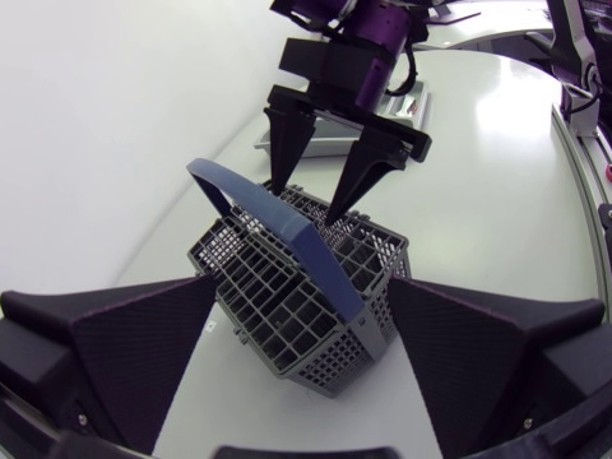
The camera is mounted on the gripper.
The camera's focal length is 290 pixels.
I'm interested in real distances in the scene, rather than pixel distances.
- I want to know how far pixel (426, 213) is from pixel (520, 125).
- Around 29.1 centimetres, point to point.
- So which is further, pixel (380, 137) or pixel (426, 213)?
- Pixel (426, 213) is further.
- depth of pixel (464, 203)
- I'd estimate 36.5 centimetres.
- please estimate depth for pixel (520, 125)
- Approximately 40.9 centimetres.
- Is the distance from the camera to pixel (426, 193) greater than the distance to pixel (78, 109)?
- no
